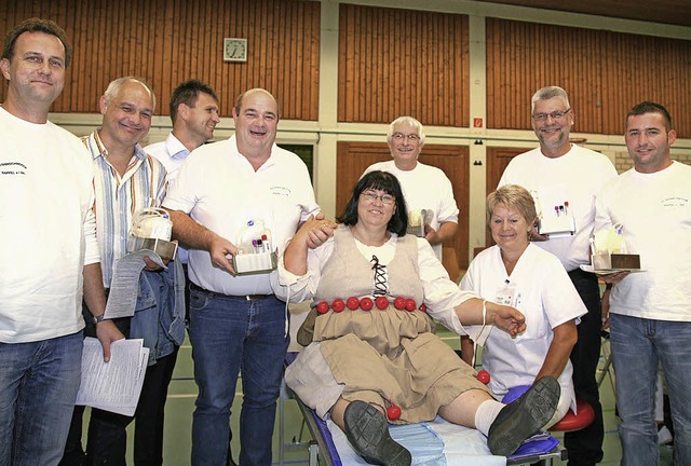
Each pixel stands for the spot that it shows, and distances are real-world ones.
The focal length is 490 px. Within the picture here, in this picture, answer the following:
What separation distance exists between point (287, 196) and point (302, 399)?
1035 millimetres

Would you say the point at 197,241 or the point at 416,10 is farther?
the point at 416,10

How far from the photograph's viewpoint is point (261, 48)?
8.74 metres

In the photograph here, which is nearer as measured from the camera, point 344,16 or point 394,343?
point 394,343

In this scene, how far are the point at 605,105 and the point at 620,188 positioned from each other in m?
8.36

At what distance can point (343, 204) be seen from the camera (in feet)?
30.5

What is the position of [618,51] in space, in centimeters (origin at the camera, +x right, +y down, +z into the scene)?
(554, -370, 991)

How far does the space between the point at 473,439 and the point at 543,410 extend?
0.31m

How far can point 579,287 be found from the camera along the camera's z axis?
2.98m

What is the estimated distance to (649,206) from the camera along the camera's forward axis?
2600 mm

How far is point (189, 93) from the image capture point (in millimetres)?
3488

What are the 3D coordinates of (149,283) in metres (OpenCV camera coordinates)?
(-0.93, 0.24, 2.32)

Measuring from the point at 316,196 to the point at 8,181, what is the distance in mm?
7331

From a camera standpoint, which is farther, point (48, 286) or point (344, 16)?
point (344, 16)

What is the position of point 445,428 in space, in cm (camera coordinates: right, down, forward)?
(41, 80, 199)

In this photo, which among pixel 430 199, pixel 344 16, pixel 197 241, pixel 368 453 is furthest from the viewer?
pixel 344 16

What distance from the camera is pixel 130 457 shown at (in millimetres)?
3199

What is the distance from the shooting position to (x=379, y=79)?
9062 mm

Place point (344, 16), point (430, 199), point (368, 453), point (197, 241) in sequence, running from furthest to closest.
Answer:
point (344, 16), point (430, 199), point (197, 241), point (368, 453)

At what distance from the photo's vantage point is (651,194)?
8.60 feet

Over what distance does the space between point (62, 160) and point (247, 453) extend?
5.55 feet

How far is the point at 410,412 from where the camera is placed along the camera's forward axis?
208 centimetres

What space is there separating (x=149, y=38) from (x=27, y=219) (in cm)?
787
